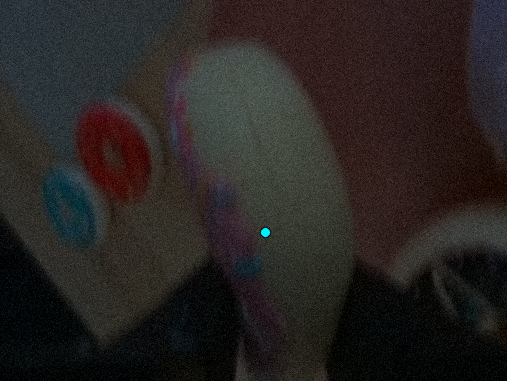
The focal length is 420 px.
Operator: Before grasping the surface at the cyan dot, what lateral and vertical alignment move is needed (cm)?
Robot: Lining the jaws up with the surface at the cyan dot requires a translation of 0.6 cm left and 2.3 cm up.
